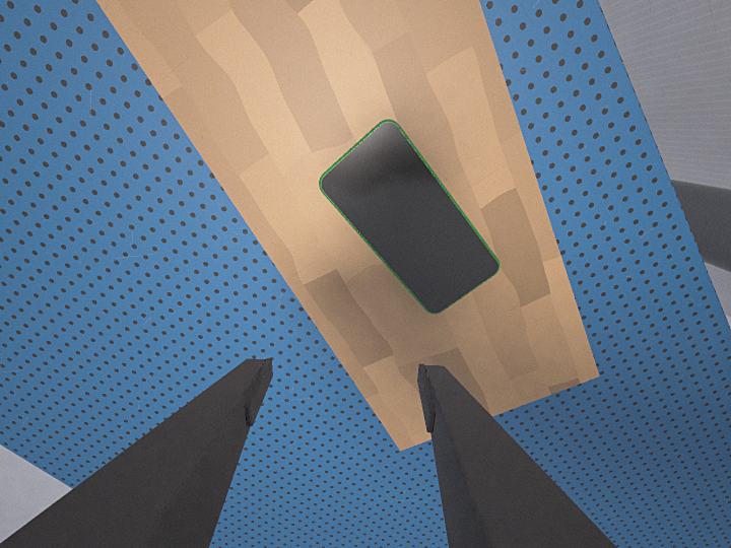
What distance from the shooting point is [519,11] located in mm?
226

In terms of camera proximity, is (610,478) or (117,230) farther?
(610,478)

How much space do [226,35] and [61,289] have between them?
256mm

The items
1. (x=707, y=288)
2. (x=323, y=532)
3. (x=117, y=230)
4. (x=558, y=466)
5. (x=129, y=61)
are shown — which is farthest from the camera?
(x=323, y=532)

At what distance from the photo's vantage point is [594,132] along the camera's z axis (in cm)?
25.4

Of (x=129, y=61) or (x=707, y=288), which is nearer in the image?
(x=129, y=61)

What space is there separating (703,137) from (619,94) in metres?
0.621

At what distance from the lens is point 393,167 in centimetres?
25.5

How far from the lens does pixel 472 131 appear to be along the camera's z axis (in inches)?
9.95

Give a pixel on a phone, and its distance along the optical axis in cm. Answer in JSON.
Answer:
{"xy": [408, 217], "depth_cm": 26.9}

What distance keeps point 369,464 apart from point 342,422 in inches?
2.71

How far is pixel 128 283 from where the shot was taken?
0.985 feet

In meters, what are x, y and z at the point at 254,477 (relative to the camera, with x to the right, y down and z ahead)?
(-0.128, 0.234, 0.397)

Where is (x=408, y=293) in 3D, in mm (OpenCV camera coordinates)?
(38, 17, 304)

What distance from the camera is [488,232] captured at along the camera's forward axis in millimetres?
283

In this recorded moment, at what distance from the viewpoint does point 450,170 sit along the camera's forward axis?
264mm

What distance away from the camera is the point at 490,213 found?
0.277m

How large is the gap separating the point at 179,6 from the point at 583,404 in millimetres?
482
